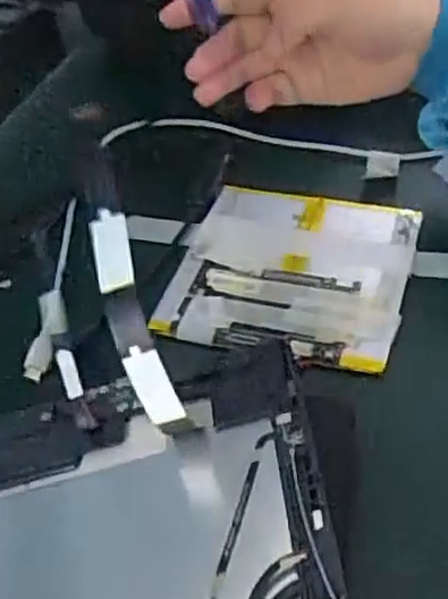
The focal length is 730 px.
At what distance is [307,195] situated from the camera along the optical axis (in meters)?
0.454

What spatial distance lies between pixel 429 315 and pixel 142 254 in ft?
0.577

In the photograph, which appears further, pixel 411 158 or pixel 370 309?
pixel 411 158

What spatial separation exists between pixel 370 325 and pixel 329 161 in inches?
6.00

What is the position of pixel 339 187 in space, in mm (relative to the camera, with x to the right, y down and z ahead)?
(76, -73, 465)

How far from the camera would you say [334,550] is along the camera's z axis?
236 millimetres

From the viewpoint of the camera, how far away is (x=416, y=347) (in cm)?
36.1

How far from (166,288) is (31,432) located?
0.130 meters

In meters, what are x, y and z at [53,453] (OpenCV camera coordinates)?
(-0.070, 0.064, 0.312)

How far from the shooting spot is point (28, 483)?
305mm

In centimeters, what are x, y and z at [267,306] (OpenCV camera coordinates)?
(2.4, 0.4, 38.9)

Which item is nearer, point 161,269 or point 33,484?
point 33,484

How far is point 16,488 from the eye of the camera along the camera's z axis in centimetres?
30.5

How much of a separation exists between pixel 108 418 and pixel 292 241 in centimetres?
16.5

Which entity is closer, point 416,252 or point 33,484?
point 33,484

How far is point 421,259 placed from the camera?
40.3 cm

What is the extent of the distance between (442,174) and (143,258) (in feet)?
0.642

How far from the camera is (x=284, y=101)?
0.396 metres

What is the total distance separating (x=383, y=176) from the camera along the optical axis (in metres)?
0.456

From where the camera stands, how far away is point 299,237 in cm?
42.7

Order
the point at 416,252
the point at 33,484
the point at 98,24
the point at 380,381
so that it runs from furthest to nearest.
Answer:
the point at 98,24 → the point at 416,252 → the point at 380,381 → the point at 33,484

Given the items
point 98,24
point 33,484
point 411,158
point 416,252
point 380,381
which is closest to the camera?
point 33,484

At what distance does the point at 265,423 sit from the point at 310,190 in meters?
0.219
